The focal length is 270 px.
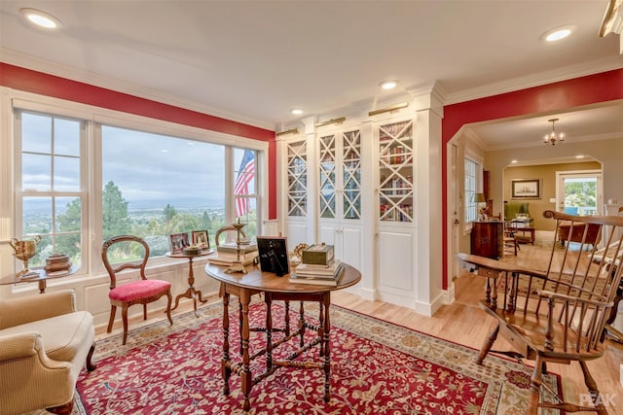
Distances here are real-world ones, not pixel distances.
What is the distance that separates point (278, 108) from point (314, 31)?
1.73 m

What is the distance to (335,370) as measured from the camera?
202cm

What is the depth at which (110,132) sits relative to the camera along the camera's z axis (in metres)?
2.92

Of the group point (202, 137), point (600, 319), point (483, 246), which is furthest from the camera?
point (483, 246)

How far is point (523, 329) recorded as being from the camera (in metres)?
1.66

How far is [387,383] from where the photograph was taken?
6.20 ft

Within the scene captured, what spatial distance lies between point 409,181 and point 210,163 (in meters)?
2.67

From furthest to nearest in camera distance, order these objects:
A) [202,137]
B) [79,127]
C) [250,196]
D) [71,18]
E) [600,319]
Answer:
[250,196], [202,137], [79,127], [71,18], [600,319]

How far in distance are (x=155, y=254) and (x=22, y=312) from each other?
146 centimetres

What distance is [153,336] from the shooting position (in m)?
2.56

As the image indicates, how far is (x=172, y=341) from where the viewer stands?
247 cm

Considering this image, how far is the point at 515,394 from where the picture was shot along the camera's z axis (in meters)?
1.76

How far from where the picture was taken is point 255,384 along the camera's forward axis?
1815mm

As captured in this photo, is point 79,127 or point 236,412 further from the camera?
point 79,127

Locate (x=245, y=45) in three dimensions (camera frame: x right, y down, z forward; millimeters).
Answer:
(-526, -1301, 2184)

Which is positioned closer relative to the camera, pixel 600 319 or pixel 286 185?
pixel 600 319

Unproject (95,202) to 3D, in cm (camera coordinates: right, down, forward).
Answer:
(-218, -5, 276)

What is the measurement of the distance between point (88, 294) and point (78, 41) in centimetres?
226

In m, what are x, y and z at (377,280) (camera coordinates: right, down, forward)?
(0.84, 0.93, 3.48)

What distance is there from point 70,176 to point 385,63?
3213 mm

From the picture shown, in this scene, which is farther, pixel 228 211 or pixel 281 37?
pixel 228 211

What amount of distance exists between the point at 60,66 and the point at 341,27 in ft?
8.34

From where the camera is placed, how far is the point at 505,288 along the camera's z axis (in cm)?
187
